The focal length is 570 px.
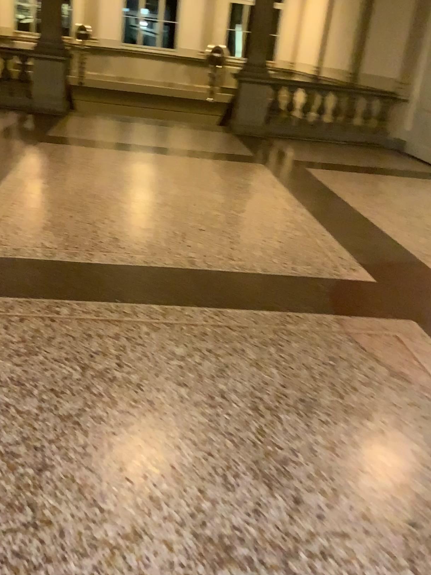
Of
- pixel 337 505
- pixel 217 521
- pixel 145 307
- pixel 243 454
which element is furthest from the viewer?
pixel 145 307

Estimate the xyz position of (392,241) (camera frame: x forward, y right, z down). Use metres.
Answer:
(4.58, 1.43, -0.37)

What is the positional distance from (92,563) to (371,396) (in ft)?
4.61

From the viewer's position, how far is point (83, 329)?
2707mm

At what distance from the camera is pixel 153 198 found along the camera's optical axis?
4.86 m

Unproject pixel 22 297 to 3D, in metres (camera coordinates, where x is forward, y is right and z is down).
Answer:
(2.96, -1.01, 0.05)

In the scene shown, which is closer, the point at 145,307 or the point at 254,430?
the point at 254,430

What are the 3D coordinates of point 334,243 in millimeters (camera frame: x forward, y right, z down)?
(4401, 922, -337)

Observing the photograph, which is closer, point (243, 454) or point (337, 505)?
point (337, 505)

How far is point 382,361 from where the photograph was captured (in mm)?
2768

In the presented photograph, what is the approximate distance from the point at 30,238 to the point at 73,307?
1091 mm

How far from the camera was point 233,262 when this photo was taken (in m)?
3.67

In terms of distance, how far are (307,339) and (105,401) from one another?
114 cm

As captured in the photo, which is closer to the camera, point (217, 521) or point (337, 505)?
point (217, 521)

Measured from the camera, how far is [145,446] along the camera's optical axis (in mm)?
1975

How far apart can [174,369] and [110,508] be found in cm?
82

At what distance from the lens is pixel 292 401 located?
2348 mm

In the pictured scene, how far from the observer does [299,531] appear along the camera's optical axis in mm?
1724

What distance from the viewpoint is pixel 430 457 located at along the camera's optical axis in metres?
2.14

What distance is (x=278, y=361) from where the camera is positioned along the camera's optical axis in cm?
265

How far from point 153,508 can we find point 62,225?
106 inches

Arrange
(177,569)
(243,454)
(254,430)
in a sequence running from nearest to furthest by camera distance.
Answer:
(177,569) → (243,454) → (254,430)

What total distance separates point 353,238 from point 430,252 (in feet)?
1.96
